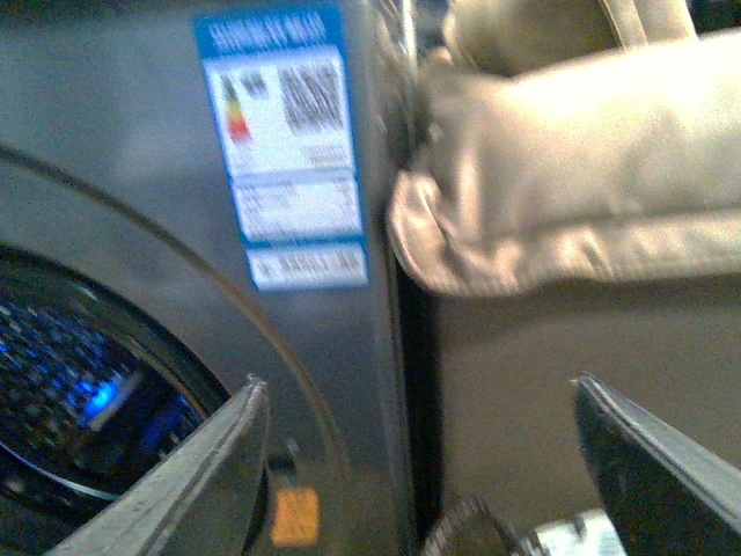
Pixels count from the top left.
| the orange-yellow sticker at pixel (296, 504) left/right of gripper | left |
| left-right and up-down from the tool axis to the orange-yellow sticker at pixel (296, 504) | 6.4 centimetres left / 24.8 centimetres down |
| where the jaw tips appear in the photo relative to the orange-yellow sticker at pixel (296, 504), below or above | above |
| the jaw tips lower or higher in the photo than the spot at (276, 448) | higher |
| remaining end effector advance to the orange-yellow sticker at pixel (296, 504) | 14.0 centimetres |
